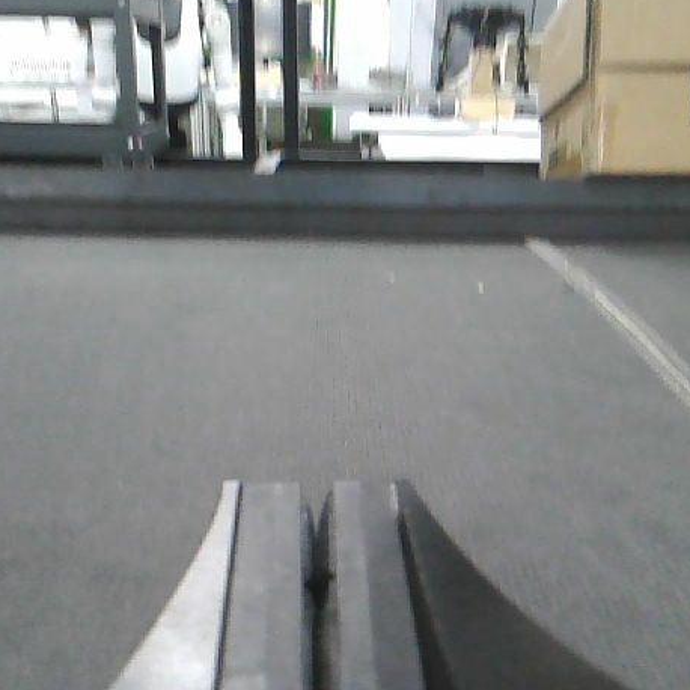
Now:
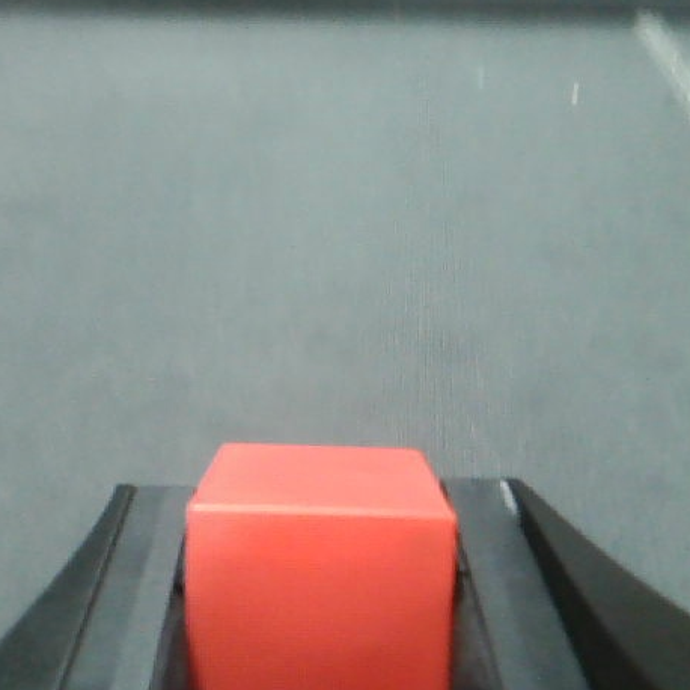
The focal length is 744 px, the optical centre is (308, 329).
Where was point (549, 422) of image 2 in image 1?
[500, 550]
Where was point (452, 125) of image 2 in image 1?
[368, 309]
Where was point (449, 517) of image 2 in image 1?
moved
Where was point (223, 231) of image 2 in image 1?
[133, 390]
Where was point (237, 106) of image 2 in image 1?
[155, 297]
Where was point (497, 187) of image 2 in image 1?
[417, 353]
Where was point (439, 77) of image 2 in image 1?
[352, 277]
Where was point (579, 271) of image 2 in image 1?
[508, 417]
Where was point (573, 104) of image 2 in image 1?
[480, 295]
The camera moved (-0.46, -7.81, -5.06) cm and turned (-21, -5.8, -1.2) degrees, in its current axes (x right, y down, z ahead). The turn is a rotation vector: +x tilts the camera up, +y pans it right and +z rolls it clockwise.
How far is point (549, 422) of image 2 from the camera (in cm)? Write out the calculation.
In image 1: (500, 550)
Lens distortion: small
Without the rotation = (500, 550) rotated by (21, 5.8, 1.2) degrees = (572, 278)
Shift in y = 278 − 422 = -144 px
Pixels from centre = 278 − 329 = -51 px
Depth = (focal length × move down − pixels from centre × move ahead) ÷ shift = (744 × (-7.81) − (-51) × (-5.06)) ÷ (-144) = (-5810.64 − 258.06) ÷ (-144) = -6068.7 ÷ (-144) = 42.1 cm
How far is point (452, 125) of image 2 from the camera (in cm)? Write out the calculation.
In image 1: (368, 309)
Lens distortion: small
Without the rotation = (368, 309) rotated by (21, 5.8, 1.2) degrees = (457, 20)
Shift in y = 20 − 125 = -105 px
Pixels from centre = 20 − 329 = -309 px
Depth = (focal length × move down − pixels from centre × move ahead) ÷ shift = (744 × (-7.81) − (-309) × (-5.06)) ÷ (-105) = (-5810.64 − 1563.54) ÷ (-105) = -7374.18 ÷ (-105) = 70.2 cm
